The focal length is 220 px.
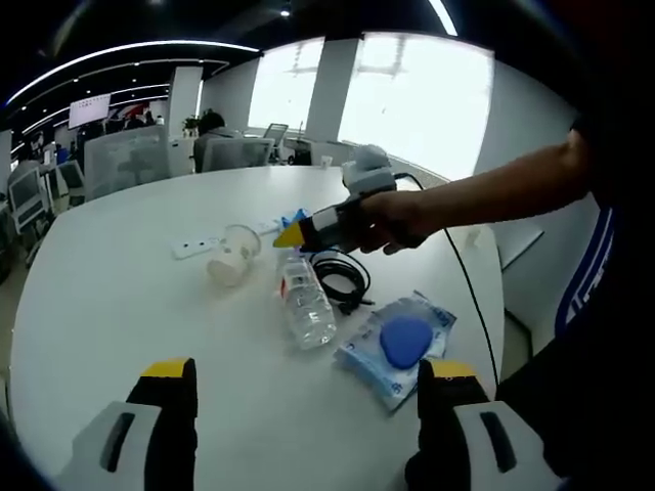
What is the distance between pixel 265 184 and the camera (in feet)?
2.556

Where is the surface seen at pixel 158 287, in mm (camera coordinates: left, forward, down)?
(258, 285, 44)

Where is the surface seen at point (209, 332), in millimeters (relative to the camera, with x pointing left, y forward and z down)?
(141, 250, 94)

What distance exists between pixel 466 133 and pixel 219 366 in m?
2.659

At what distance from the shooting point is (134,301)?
0.818ft

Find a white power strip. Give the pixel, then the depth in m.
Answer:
(205,244), 0.400 m

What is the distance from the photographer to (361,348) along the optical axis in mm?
260

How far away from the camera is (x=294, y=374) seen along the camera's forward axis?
0.230m

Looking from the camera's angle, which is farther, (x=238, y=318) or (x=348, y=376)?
(x=238, y=318)

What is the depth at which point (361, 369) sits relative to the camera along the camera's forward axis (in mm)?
236

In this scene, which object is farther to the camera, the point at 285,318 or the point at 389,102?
the point at 389,102

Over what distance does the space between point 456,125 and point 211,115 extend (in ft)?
7.948

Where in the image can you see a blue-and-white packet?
(377, 367)

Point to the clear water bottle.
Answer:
(306, 302)

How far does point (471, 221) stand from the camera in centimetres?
21.5

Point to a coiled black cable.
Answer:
(342,276)

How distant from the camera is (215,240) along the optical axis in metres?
0.420

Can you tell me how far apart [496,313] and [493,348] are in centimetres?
14.0

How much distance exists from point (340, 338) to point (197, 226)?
402 mm

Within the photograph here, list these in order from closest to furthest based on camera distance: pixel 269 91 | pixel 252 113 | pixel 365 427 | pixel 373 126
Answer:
pixel 365 427 → pixel 373 126 → pixel 269 91 → pixel 252 113

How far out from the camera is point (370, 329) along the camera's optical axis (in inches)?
11.43

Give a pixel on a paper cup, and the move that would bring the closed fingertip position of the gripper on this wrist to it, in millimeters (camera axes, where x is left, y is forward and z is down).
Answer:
(232, 254), offset (120, 178, -60)
